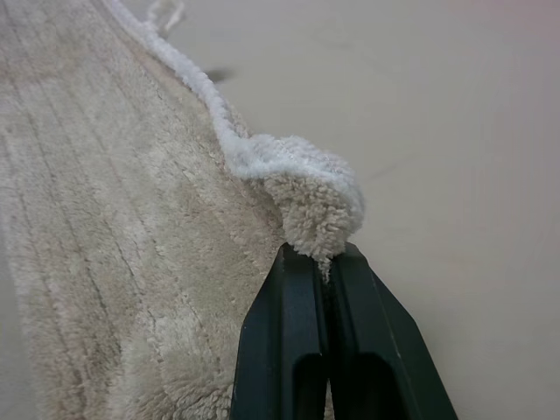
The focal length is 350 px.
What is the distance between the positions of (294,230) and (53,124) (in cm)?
11.5

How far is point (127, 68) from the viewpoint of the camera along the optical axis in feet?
0.485

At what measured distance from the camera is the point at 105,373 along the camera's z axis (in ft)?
0.269

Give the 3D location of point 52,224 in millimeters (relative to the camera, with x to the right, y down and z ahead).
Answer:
(-71, 4, 108)

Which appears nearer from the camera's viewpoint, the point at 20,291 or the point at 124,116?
the point at 20,291

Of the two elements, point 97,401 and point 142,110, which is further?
point 142,110

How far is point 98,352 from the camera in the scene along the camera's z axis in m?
0.085

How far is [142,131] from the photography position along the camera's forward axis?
0.418 ft

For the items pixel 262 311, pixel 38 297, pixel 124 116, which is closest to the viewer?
pixel 262 311

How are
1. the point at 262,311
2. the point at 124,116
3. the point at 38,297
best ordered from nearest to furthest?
the point at 262,311 < the point at 38,297 < the point at 124,116

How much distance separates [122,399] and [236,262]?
42 mm

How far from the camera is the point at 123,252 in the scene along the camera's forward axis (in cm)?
10.1

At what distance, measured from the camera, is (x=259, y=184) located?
88 millimetres

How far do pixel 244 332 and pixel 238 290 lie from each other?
31 mm

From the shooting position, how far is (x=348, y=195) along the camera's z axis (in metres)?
0.077

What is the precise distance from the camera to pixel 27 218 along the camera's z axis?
110 millimetres

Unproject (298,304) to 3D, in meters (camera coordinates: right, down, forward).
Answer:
(0.004, 0.018, 0.065)

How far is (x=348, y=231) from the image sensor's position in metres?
0.077

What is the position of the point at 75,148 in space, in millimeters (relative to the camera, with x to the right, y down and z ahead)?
(-75, -23, 127)

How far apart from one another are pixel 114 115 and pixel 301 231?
0.326ft

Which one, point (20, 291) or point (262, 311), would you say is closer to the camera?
point (262, 311)

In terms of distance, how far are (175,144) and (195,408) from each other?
0.084m
